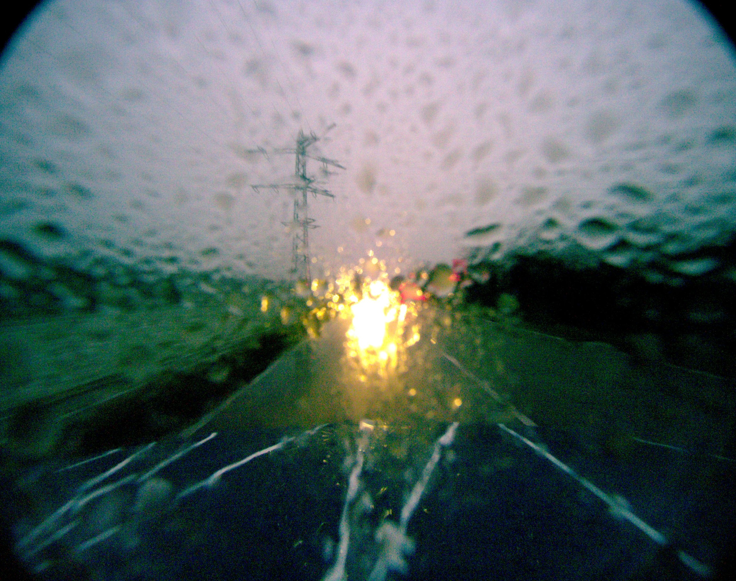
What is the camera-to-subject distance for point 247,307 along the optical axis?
65.6 meters

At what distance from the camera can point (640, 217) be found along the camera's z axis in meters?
14.6

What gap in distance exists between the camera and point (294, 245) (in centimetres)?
4265

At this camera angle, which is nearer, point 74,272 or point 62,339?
point 62,339

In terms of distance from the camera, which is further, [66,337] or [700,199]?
[66,337]

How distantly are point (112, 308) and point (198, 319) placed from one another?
4335 centimetres

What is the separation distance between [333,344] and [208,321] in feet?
116

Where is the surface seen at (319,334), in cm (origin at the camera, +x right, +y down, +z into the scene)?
(-202, 168, 1047)

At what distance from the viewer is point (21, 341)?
2292 cm

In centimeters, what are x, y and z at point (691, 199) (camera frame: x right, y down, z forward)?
(987, -288, 792)

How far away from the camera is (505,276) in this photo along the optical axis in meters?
18.8

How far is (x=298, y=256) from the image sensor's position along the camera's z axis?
147 feet

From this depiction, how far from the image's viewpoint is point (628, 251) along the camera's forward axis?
14.8 meters

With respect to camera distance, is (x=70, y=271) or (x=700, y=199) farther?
(x=70, y=271)

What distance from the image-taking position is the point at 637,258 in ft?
43.1

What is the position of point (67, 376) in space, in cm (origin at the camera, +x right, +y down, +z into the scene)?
(-1546, 424, 1323)

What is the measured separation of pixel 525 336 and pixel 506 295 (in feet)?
34.7

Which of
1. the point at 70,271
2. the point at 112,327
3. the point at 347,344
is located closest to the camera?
the point at 347,344

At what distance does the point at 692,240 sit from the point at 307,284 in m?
42.6

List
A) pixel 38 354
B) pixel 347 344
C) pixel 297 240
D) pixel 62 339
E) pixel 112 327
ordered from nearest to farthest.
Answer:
1. pixel 347 344
2. pixel 38 354
3. pixel 62 339
4. pixel 112 327
5. pixel 297 240

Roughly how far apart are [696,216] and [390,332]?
10294 mm

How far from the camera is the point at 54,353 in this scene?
60.3 feet

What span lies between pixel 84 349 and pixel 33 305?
248 feet
